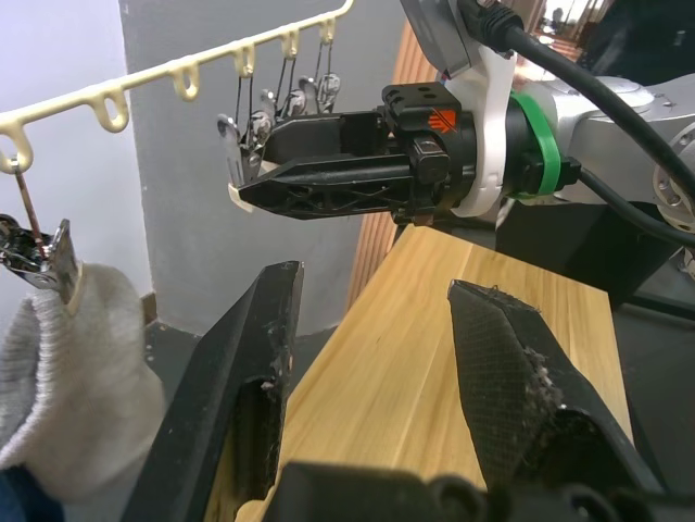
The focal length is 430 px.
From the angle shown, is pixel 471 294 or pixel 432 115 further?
pixel 432 115

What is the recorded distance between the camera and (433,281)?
516 millimetres

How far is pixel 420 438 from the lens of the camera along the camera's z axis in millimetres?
341

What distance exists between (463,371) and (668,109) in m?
0.19

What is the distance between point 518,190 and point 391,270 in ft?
1.12

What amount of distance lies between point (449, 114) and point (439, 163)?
2.5 centimetres

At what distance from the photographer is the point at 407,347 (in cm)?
42.1

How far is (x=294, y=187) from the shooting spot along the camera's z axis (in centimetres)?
16.5

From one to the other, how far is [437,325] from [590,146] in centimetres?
27.8

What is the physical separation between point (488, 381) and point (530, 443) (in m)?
0.02

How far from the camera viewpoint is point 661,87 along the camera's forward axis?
21.7 cm

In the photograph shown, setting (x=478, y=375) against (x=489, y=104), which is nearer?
(x=478, y=375)

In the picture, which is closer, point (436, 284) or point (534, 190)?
point (534, 190)

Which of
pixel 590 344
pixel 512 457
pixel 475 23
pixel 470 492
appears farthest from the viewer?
pixel 590 344

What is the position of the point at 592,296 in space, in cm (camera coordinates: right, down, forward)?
(28.8, 4.3, 49.6)

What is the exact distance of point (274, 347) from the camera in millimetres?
67

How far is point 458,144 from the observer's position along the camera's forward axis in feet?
0.59

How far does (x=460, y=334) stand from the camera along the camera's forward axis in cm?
9.6

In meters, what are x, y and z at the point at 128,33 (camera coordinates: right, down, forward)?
(-0.413, -0.425, 0.788)

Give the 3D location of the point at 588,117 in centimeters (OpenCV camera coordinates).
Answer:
(11.3, -6.6, 19.7)

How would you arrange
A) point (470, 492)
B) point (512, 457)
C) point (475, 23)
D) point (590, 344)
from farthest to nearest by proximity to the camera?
point (590, 344) > point (475, 23) > point (512, 457) > point (470, 492)

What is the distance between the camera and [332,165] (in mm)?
165
